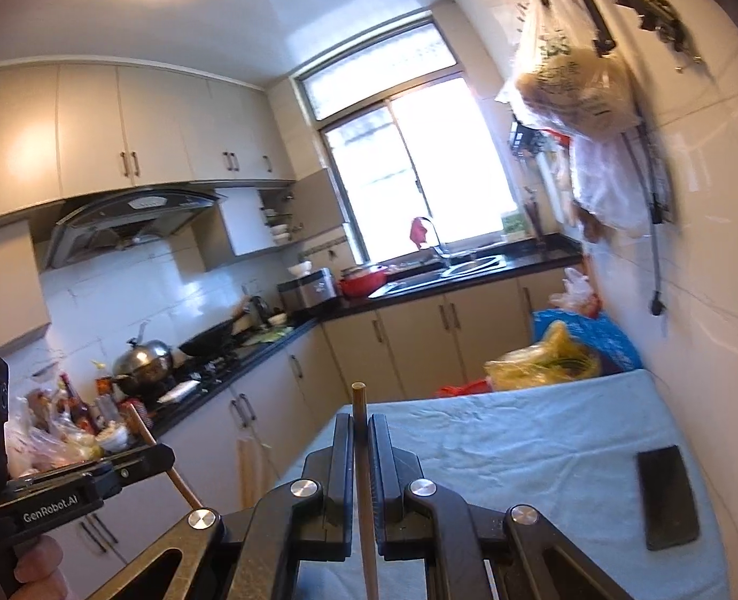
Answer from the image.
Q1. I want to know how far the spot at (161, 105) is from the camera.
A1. 1265mm.

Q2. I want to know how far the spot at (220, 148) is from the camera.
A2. 1637mm.

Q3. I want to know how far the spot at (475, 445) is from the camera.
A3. 489mm.

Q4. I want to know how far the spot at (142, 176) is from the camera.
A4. 1148mm.

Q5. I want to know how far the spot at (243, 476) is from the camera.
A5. 309mm.

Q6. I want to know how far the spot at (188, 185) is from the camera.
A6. 1436mm.

